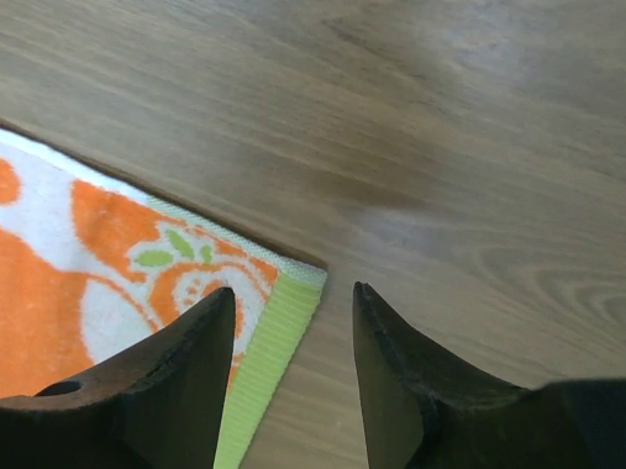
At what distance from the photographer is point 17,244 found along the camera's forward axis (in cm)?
20.8

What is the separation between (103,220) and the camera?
19.6 centimetres

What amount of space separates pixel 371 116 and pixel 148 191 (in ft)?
0.295

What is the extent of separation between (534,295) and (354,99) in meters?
0.102

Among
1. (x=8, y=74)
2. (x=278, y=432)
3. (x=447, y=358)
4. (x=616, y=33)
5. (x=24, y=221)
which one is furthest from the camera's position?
(x=278, y=432)

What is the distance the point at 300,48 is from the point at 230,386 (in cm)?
15.2

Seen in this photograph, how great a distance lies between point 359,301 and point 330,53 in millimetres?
83

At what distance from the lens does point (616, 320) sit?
188mm

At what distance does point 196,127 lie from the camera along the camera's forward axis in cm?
17.5

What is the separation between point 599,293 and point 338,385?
0.369 feet

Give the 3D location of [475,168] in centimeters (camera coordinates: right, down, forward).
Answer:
(5.6, -2.3, 16.9)

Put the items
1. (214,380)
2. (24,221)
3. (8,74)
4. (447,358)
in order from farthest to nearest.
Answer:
1. (24,221)
2. (8,74)
3. (214,380)
4. (447,358)

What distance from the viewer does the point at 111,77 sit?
0.560ft

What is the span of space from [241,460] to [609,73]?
0.763 feet

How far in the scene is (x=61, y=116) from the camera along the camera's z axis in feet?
0.590

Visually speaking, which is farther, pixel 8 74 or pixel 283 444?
pixel 283 444

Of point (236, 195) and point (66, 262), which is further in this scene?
point (66, 262)

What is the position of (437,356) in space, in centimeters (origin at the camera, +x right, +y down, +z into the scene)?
(2.3, 2.3, 9.1)

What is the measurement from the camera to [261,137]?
0.174m

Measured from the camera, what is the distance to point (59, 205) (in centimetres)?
19.5

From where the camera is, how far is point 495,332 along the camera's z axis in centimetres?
19.7

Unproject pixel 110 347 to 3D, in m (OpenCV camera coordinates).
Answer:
(-0.095, 0.053, 0.227)

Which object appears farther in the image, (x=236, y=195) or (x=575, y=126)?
(x=236, y=195)
